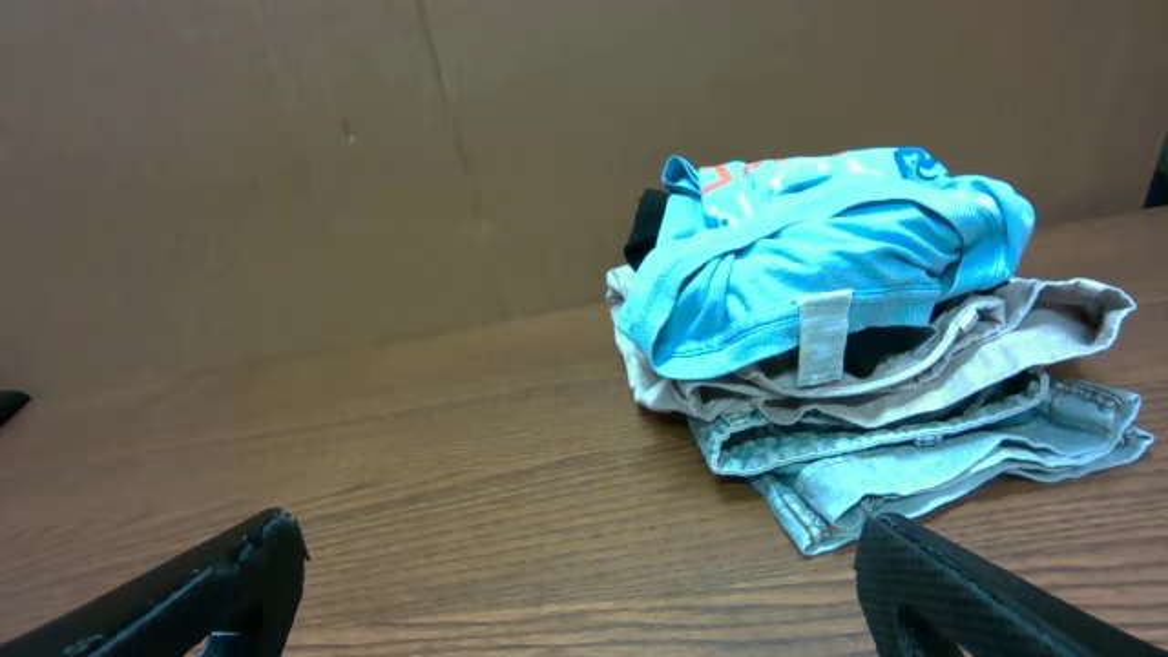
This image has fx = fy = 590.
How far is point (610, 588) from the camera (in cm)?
30.8
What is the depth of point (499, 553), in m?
0.35
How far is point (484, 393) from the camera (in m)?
0.52
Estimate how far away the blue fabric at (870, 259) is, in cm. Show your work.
True size ~ 20.4 cm
Edge pixels: (637, 270), (1021, 253)
Size in pixels = sqrt((1021 - 637)**2 + (270 - 253)**2) = 384 px
Distance from the camera = focal length * true size / size in pixels = 590 * 20.4 / 384 = 31.3 cm
